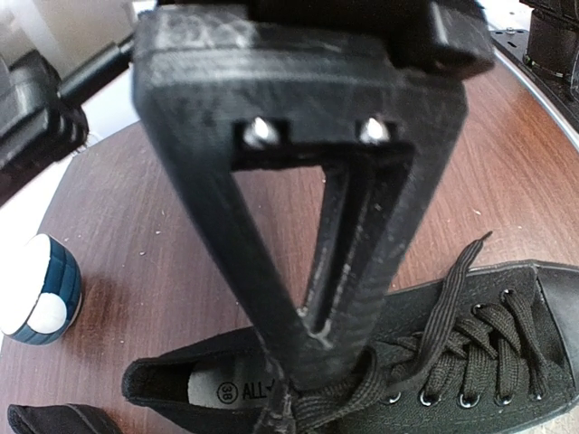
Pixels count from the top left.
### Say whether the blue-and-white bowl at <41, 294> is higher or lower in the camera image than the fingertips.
higher

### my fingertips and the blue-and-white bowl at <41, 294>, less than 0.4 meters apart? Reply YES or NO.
YES

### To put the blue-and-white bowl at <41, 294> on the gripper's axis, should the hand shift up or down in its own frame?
down

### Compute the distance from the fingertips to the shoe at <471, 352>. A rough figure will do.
around 0.07 meters

